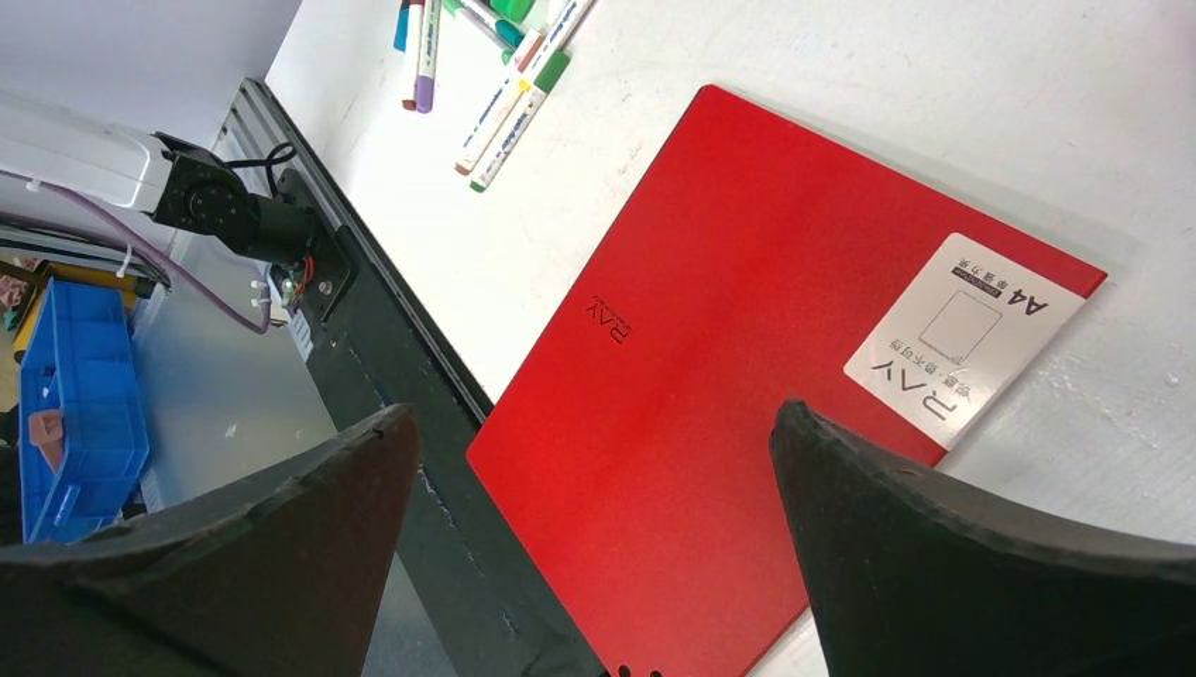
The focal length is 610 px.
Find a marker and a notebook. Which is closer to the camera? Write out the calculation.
Marker: pixel (533, 98), depth ≈ 45.7 cm
Notebook: pixel (790, 278), depth ≈ 32.1 cm
Comparison: 32.1 < 45.7
Answer: notebook
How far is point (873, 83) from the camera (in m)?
0.320
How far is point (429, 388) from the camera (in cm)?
49.2
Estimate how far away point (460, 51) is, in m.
0.526
